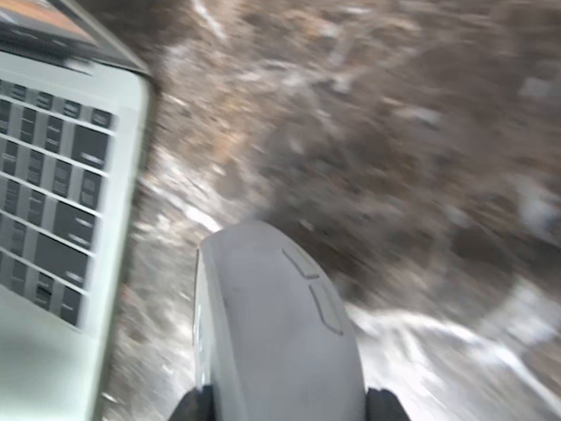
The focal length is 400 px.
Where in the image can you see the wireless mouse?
(275, 304)

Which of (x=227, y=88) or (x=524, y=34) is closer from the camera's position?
(x=524, y=34)

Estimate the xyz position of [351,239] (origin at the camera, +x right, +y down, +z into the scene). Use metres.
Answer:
(0.028, 0.010, 0.157)

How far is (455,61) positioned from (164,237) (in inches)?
5.54

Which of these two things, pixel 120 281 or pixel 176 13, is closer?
pixel 176 13

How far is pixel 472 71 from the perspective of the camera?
0.135 metres

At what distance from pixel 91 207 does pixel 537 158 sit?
18.6cm

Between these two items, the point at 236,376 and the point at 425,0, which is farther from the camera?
the point at 425,0

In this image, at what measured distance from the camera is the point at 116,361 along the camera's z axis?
0.207 m

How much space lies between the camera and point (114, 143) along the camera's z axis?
0.183 meters

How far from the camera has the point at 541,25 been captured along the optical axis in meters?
0.126

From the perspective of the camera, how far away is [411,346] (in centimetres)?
15.2

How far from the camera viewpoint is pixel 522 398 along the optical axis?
140mm

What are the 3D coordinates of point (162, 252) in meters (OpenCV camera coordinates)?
(-0.055, 0.017, 0.190)

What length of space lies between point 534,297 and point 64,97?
213mm

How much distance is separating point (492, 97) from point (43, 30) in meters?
0.184

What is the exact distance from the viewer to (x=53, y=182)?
200mm

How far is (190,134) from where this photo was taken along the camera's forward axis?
17.9 centimetres
